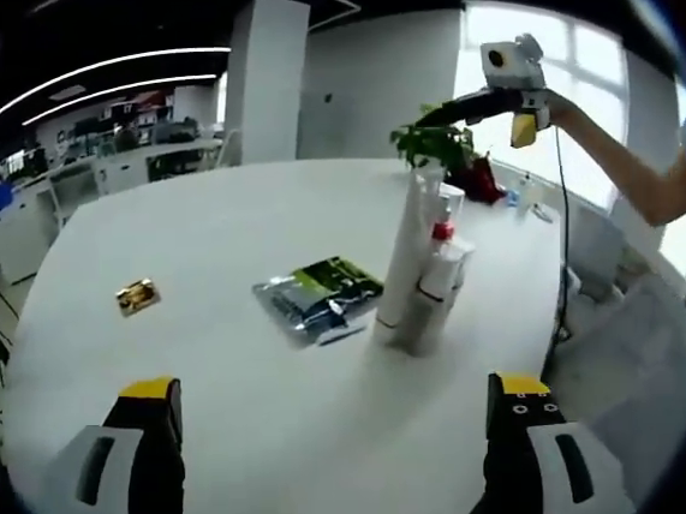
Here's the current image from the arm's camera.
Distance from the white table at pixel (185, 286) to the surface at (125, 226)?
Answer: approximately 350 mm
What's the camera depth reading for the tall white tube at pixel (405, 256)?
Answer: approximately 209 mm
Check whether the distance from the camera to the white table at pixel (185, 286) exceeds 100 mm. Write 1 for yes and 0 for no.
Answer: 1
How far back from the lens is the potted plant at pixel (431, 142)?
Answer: approximately 878 mm
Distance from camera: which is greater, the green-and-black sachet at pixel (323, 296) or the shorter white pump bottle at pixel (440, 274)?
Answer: the green-and-black sachet
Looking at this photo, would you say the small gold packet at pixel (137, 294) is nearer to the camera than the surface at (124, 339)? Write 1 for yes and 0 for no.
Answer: 0
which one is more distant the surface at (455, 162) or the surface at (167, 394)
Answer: the surface at (455, 162)
